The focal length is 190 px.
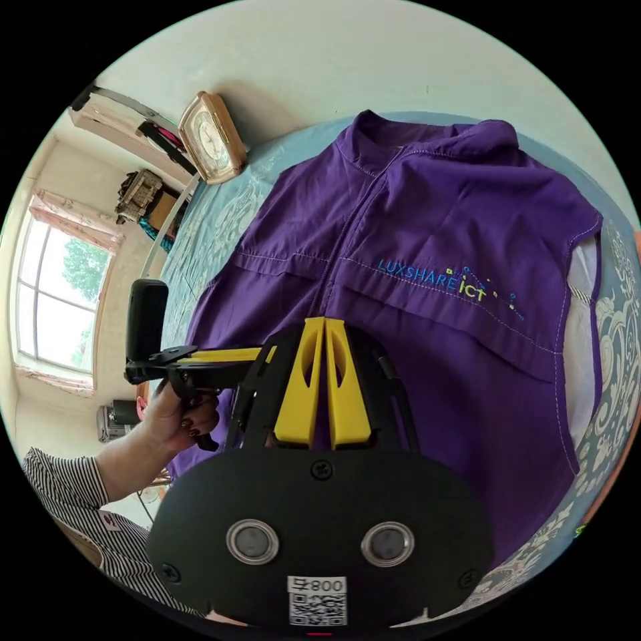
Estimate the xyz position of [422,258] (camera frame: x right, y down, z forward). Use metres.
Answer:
(0.071, -0.049, 0.118)

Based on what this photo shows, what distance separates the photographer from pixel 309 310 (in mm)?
153

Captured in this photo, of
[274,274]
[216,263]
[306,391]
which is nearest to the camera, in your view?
[306,391]

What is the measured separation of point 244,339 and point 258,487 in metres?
0.171

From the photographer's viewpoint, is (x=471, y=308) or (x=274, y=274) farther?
(x=274, y=274)

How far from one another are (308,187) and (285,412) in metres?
0.227

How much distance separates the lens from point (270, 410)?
65 millimetres

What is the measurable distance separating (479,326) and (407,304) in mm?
50

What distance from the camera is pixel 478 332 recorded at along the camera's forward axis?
0.092 meters

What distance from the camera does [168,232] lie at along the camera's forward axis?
118.0 centimetres

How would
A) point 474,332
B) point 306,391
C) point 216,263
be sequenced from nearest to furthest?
1. point 306,391
2. point 474,332
3. point 216,263

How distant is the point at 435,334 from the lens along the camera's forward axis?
0.357 ft

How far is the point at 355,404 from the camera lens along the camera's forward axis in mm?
70

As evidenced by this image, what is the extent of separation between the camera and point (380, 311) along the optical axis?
0.128 m

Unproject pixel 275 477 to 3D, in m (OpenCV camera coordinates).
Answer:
(-0.013, 0.042, 0.042)

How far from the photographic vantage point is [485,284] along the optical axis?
9.2 cm

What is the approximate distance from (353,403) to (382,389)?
0.047 ft

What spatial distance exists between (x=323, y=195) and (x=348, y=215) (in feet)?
0.167

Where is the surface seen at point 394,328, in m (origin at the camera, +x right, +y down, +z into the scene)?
(0.048, 0.001, 0.121)

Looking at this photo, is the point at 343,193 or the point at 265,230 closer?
the point at 343,193

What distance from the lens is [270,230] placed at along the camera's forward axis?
208mm

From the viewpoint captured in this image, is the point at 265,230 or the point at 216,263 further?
the point at 216,263

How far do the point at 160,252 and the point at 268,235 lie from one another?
2238mm
